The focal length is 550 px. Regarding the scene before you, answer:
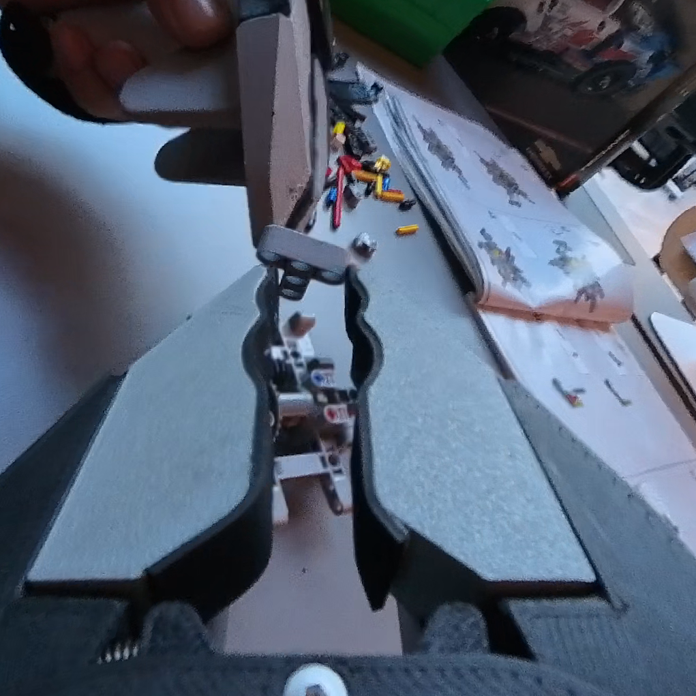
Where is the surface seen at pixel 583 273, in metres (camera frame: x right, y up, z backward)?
(0.188, 0.064, -0.460)

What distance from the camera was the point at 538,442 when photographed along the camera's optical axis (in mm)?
86

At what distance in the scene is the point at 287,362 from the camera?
229 millimetres

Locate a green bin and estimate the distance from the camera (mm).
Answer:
[401, 16], 541 mm

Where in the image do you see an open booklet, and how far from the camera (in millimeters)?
(508, 221), 477 millimeters

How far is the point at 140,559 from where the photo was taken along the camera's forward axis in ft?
0.21

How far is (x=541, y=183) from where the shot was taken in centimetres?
57.6

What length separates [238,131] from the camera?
0.18m

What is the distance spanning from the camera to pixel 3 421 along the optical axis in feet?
0.55

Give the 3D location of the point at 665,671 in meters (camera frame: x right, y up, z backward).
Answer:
(0.032, -0.032, -0.060)

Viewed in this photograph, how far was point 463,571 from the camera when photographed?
0.221ft

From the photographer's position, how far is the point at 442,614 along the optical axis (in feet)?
0.20
